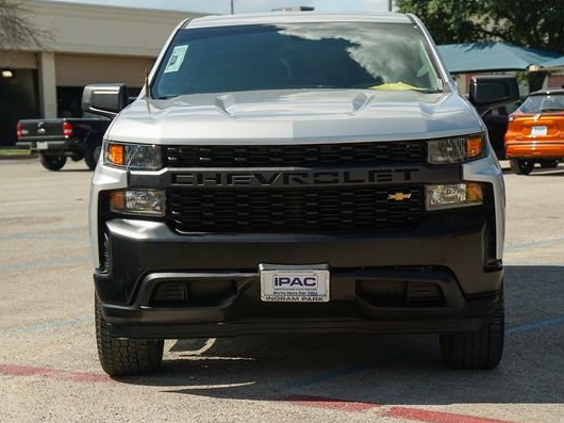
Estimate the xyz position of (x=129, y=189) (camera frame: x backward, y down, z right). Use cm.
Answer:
(-509, -11, -72)

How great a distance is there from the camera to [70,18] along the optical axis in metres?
46.1

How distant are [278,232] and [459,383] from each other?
1.20m

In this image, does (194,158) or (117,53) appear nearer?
(194,158)

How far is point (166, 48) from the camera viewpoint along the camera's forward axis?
21.9 feet

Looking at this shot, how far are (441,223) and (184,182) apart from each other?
3.95ft

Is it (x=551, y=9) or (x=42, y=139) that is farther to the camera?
(x=551, y=9)

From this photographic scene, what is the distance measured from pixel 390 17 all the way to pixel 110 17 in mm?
42342

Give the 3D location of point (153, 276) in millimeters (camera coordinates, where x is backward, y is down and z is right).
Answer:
(-4971, 300, -593)

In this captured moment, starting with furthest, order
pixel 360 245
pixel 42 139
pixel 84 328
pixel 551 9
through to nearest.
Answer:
pixel 551 9, pixel 42 139, pixel 84 328, pixel 360 245

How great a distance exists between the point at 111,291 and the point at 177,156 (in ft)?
2.38

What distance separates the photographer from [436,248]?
4.89m

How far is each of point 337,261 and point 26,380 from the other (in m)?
1.80

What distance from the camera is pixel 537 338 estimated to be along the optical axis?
6293 millimetres

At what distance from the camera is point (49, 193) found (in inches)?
723

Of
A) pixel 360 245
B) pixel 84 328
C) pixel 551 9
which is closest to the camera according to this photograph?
pixel 360 245

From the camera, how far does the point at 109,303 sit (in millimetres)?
5144

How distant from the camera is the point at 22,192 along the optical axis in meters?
18.9

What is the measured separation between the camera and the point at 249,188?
16.2 feet

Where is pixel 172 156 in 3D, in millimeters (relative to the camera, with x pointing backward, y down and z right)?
(-5017, -259, -510)

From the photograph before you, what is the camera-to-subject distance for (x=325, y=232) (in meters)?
4.92

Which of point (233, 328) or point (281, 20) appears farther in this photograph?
point (281, 20)

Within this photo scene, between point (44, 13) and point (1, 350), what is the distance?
40.6 m
